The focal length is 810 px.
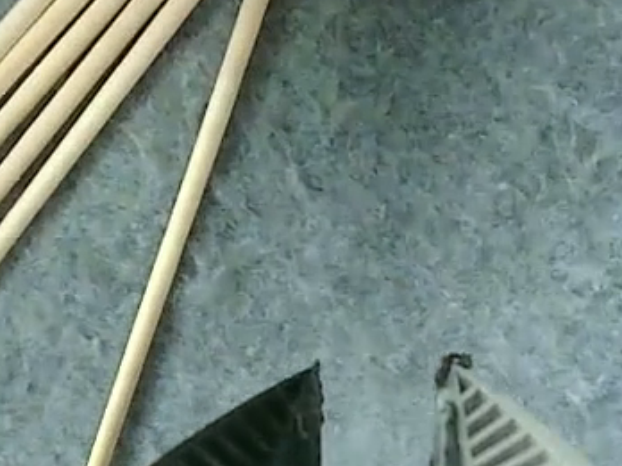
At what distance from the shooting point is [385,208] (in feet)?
0.637

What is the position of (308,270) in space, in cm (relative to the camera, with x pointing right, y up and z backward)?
(-0.1, -0.9, -20.1)

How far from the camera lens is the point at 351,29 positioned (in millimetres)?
187

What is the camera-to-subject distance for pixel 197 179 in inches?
7.82

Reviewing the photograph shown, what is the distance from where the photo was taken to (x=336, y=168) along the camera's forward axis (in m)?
0.194

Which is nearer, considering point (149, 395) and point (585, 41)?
point (585, 41)

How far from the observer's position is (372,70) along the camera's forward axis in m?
0.188

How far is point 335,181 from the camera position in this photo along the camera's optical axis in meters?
0.195

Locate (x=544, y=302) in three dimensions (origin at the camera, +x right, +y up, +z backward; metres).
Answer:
(0.056, -0.017, -0.191)

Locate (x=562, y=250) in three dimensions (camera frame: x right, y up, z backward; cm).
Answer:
(5.9, -0.4, -18.8)

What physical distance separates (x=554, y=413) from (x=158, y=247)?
4.26 inches

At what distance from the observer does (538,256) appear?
0.189m

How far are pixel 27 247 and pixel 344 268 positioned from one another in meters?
0.084

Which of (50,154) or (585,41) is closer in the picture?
(585,41)

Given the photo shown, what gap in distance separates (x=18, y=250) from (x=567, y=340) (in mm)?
142

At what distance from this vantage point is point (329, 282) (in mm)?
201

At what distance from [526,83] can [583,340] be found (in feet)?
0.206

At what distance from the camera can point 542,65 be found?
0.592 ft

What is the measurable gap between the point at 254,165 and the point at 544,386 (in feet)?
0.294

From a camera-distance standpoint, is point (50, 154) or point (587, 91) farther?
point (50, 154)
